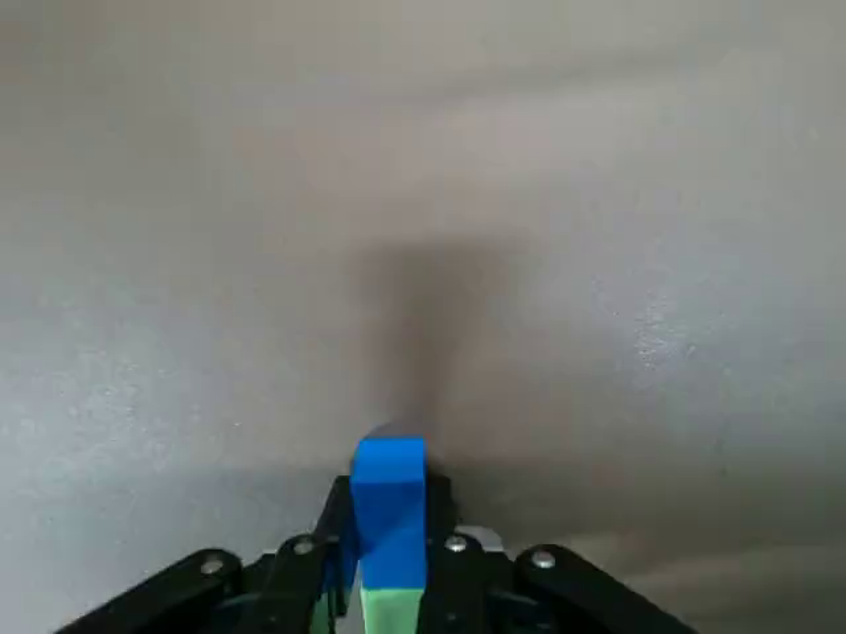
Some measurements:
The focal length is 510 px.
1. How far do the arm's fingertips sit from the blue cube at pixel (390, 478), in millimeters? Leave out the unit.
29
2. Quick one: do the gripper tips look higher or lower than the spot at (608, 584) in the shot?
higher
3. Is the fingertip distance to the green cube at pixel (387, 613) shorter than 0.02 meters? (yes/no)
no
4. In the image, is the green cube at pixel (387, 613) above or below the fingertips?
below
